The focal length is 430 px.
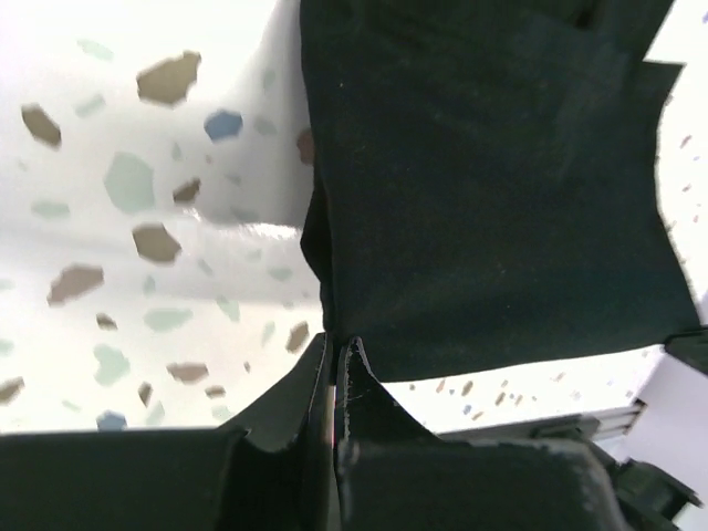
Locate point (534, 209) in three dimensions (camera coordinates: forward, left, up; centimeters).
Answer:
(27.0, -10.9, 3.7)

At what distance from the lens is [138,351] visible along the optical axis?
0.651ft

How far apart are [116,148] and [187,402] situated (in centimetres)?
13.3

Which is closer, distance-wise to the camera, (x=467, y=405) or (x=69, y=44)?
(x=69, y=44)

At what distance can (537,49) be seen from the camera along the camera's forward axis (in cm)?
25.2

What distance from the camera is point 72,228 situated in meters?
0.162

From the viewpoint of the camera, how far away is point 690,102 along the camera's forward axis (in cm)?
37.9

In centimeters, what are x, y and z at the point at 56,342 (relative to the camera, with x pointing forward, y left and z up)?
(17.6, 12.6, -3.0)

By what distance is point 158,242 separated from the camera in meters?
0.181

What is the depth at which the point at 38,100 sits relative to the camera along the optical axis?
0.140 meters

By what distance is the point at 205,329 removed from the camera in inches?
8.37

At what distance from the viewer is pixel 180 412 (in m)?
0.227

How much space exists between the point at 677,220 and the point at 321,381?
54.1 cm

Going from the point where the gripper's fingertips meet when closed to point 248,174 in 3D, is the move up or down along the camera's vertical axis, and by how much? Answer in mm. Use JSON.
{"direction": "up", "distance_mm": 66}

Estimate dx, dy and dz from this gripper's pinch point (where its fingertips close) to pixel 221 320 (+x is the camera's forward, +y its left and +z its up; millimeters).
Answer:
(67, 62, -1)

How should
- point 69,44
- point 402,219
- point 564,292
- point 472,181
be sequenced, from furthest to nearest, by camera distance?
point 564,292
point 472,181
point 402,219
point 69,44

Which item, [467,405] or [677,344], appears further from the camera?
[467,405]

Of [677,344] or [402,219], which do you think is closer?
[402,219]

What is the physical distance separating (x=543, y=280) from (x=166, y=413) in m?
0.230

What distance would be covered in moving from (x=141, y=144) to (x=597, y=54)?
28.7 cm

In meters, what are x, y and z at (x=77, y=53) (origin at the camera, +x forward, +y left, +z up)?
(0.140, 0.093, 0.071)

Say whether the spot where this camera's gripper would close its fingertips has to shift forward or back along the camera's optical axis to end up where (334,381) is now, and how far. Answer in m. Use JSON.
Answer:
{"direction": "back", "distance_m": 0.047}

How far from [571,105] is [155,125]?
25.5 centimetres

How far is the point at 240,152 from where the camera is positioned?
184mm

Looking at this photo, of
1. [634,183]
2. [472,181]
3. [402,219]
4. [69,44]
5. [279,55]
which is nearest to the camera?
[69,44]

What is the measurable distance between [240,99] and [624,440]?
0.903 m

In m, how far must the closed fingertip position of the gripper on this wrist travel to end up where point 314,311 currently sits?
0.101
